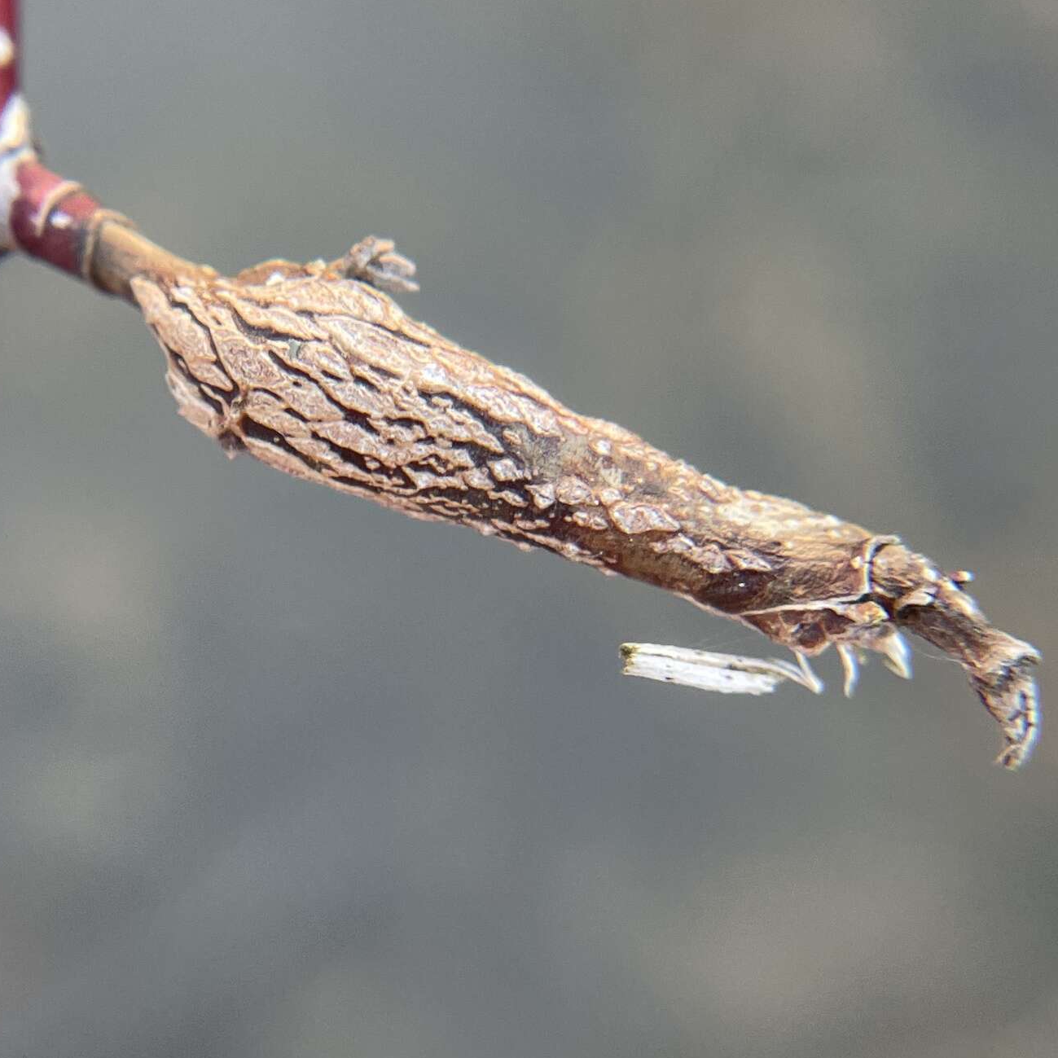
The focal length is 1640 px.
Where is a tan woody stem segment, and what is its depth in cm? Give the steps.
Location: (531, 458)
Endpoints: (91, 271), (1032, 685)
Apparent span = √((1032 − 91)² + (685 − 271)²) = 1028 px
Physical span ≈ 2.7 cm
Depth = focal length × physical span ÷ apparent span = 1640 × 2.7 ÷ 1028 = 4.3 cm
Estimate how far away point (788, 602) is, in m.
0.042
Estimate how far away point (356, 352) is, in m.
0.044
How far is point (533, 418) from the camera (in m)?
0.043
